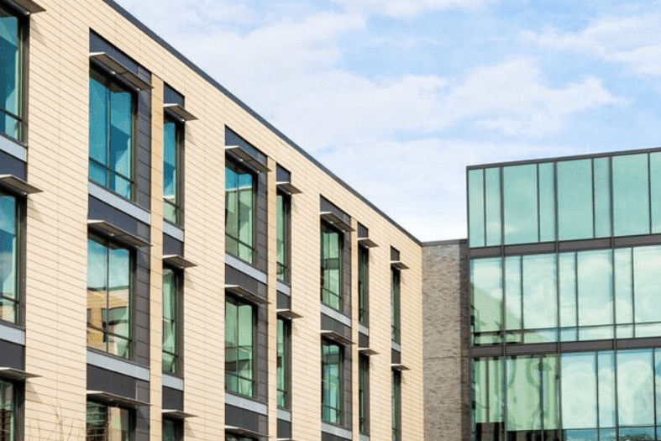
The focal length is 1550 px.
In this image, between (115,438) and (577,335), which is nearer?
(115,438)

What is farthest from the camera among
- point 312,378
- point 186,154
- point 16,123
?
point 312,378

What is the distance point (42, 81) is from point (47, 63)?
0.57 meters

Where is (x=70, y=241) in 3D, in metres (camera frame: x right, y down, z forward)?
(-6.46, 0.53, 38.86)

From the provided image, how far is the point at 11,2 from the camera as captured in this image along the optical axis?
37.3 metres

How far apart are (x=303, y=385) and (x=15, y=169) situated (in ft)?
65.5

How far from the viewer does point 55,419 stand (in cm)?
3712

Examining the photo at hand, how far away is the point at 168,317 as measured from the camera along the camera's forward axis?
44.2m

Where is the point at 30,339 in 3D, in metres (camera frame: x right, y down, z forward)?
(-7.04, 2.81, 36.52)

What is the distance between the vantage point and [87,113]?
40334mm

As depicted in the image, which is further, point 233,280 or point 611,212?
point 611,212

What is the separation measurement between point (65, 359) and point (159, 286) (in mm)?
5540

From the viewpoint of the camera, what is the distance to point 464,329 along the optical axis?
65.8 meters

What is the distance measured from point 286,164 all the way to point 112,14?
1292 centimetres

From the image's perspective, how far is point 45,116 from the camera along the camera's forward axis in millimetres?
38080

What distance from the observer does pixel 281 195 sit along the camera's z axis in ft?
178

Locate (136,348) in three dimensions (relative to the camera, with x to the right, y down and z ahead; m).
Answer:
(-5.25, 3.46, 41.98)

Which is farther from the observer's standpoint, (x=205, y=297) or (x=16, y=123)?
(x=205, y=297)

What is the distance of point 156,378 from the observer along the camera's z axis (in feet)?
141

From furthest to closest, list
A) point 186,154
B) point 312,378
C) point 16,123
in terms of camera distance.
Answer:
point 312,378
point 186,154
point 16,123

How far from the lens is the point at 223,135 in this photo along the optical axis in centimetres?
4849

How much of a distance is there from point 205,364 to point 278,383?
22.4ft

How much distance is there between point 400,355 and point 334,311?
291 inches
